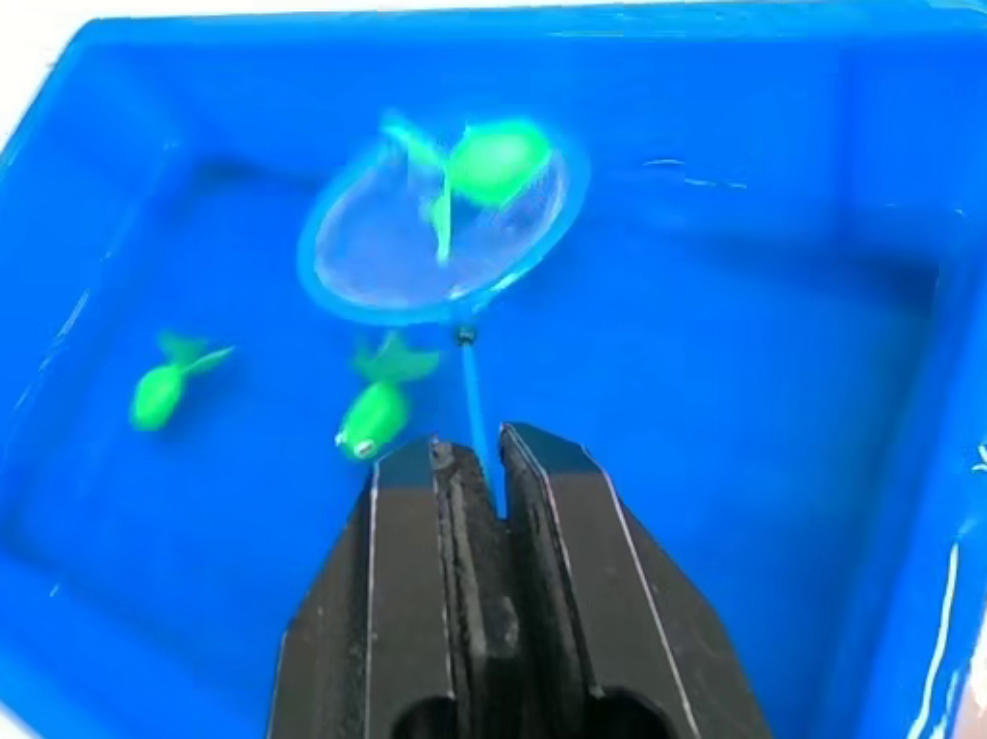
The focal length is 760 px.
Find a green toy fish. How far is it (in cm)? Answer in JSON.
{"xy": [376, 416], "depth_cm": 21.5}
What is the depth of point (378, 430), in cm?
21.4
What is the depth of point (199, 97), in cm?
28.2
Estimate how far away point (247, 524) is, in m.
0.238
